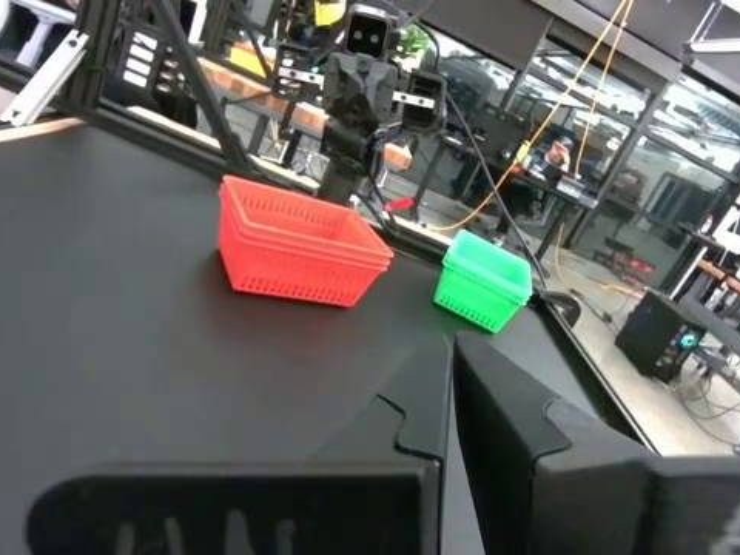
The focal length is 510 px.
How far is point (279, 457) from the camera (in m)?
0.300
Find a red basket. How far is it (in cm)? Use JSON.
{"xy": [304, 253], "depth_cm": 43.6}
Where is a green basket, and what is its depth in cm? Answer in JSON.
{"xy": [486, 278], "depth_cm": 61.0}
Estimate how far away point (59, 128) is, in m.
0.595
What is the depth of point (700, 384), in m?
3.536
